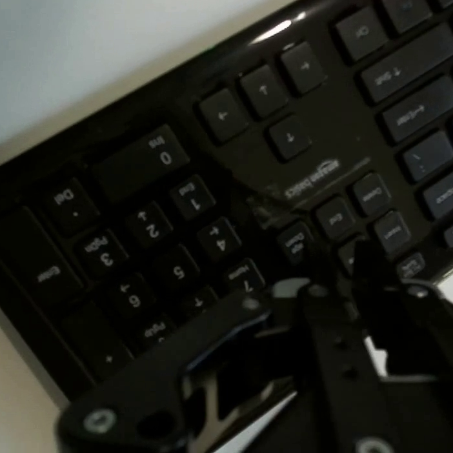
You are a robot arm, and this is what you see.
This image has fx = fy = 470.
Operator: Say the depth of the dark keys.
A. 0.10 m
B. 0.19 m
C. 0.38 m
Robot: B. 0.19 m
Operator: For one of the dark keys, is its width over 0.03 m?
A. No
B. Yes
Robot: A. No
